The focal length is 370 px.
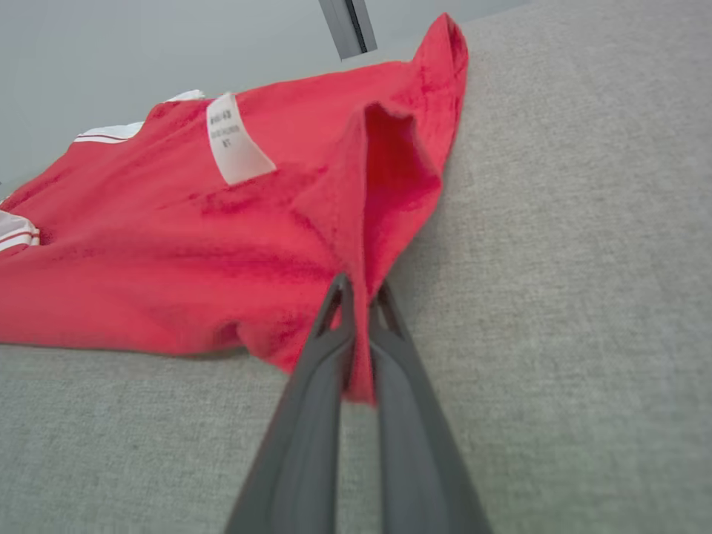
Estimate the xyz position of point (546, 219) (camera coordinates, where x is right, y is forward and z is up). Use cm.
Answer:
(7.1, 13.4, 1.8)

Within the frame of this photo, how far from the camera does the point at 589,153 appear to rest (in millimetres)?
146

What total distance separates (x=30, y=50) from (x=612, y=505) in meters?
0.962

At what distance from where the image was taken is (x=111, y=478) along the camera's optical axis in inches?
5.27

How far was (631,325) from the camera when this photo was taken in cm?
10.5

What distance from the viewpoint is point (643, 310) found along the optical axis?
0.348ft

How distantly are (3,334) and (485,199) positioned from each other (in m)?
0.267

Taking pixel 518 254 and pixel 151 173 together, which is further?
pixel 151 173

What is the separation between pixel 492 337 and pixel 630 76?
155mm

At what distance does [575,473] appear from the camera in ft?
0.297

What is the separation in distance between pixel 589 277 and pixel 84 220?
29.5 centimetres

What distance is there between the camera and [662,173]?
130 millimetres

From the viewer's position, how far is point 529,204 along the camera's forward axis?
0.140 m

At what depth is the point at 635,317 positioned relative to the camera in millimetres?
105

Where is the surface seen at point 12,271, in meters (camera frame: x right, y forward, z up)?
(-0.210, 0.219, -0.003)

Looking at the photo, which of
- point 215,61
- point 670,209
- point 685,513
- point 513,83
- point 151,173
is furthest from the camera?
point 215,61

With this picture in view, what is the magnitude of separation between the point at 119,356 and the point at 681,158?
9.76 inches

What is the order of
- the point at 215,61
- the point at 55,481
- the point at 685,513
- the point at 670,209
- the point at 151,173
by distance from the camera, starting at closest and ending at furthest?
the point at 685,513 < the point at 670,209 < the point at 55,481 < the point at 151,173 < the point at 215,61

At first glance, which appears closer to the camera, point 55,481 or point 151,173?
point 55,481

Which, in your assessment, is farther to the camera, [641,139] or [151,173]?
[151,173]

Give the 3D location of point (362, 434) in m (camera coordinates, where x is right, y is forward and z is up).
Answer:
(0.002, 0.113, -0.052)

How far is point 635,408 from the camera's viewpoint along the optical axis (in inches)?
3.70

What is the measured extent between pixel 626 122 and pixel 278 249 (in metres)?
0.160
